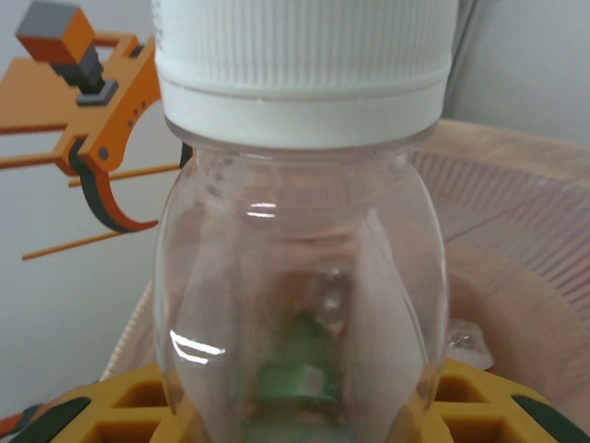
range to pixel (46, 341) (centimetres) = 32.8
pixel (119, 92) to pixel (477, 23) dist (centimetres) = 42.6
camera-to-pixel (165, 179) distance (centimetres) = 29.5
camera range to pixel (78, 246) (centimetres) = 28.1
